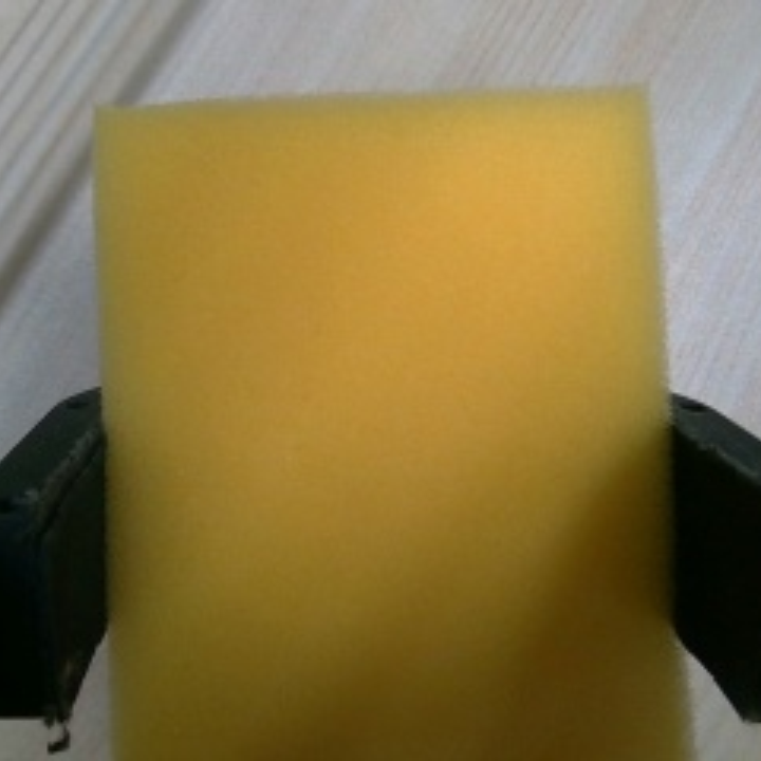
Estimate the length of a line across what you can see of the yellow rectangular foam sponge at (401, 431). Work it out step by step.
True size ≈ 6.6 cm
Edge pixels: (109, 440), (664, 423)
Size in the image = √((664 − 109)² + (440 − 423)²) = 555 px
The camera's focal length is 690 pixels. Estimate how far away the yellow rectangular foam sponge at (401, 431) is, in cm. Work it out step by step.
Distance from the camera = focal length × true size ÷ size in the image = 690 × 6.6 ÷ 555 = 8.2 cm
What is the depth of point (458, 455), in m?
0.08
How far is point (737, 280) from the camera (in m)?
0.14
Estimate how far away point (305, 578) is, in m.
0.08
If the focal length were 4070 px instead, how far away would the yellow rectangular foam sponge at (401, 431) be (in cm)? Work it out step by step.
Distance from the camera = focal length × true size ÷ size in the image = 4070 × 6.6 ÷ 555 = 48.4 cm
